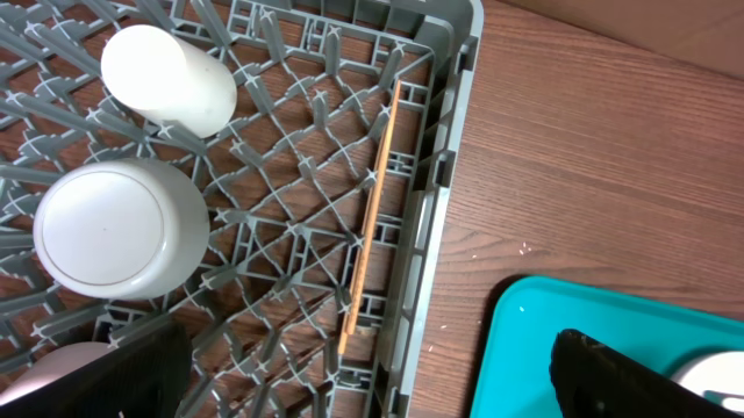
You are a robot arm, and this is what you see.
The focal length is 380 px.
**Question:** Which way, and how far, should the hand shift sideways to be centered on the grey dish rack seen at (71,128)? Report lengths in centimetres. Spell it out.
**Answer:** Left twenty-six centimetres

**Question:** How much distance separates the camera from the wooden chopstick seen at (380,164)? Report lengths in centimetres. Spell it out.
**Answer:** Thirty-three centimetres

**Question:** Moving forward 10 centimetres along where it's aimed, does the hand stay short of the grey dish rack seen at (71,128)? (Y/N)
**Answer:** Y

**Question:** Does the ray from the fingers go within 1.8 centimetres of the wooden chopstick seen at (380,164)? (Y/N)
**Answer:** N

